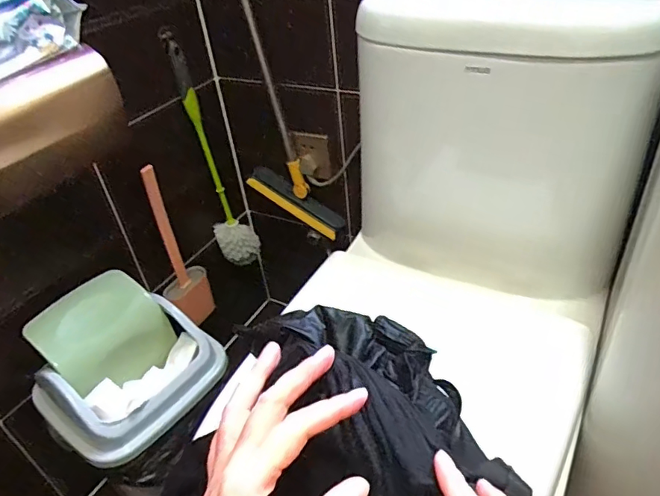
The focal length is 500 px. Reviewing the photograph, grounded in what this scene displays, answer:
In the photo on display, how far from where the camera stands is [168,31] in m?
0.796

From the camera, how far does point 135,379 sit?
0.751 m

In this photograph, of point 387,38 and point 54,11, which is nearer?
point 54,11

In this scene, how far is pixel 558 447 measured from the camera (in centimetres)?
46.6

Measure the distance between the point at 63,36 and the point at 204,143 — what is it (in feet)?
1.149

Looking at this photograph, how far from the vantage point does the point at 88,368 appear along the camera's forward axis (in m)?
0.705

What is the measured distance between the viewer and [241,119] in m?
0.988

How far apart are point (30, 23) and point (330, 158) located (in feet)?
1.663

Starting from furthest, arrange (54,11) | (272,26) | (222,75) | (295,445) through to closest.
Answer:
1. (222,75)
2. (272,26)
3. (54,11)
4. (295,445)

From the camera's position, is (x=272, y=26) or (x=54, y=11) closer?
(x=54, y=11)

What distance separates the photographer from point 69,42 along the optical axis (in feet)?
1.838

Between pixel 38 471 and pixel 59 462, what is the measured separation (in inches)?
1.31

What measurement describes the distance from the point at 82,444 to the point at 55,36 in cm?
49.7

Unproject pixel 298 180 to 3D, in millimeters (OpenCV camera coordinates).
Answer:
(-59, -125, 933)

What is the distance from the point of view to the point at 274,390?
30.2 centimetres

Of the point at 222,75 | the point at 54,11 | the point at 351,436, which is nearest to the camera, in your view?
the point at 351,436

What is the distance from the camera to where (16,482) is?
0.828 metres

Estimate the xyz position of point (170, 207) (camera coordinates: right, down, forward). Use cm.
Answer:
(-28.6, -7.3, 90.2)

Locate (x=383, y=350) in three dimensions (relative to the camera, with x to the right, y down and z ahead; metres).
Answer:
(0.044, 0.084, 0.413)

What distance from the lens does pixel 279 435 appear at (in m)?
0.274

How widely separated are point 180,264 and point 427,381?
24.04 inches

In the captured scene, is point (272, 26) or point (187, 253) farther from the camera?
point (187, 253)

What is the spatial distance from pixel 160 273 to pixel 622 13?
78.7cm
